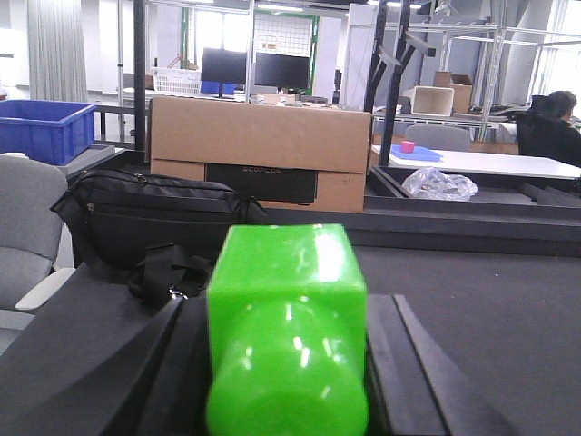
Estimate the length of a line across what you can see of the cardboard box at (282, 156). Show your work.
True span ~ 44.7 cm
Opposite edges: (152, 146), (366, 163)
Span in the image = sqrt((366 - 152)**2 + (163 - 146)**2) = 215 px
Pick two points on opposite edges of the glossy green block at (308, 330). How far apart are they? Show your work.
True span ~ 2.9 cm
Opposite edges: (210, 330), (364, 330)
Span in the image = 364 - 210 = 154 px
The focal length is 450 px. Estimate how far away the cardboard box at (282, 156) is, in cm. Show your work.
Distance = focal length * true span / span in the image = 450 * 44.7 / 215 = 93.6 cm
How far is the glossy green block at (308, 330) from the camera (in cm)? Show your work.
Distance = focal length * true span / span in the image = 450 * 2.9 / 154 = 8.5 cm
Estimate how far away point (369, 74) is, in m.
1.835
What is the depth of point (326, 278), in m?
0.086
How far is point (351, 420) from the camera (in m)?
0.073
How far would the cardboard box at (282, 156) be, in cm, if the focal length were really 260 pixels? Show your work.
Distance = focal length * true span / span in the image = 260 * 44.7 / 215 = 54.1 cm
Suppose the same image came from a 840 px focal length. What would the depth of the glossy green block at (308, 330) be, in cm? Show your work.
Distance = focal length * true span / span in the image = 840 * 2.9 / 154 = 15.8 cm
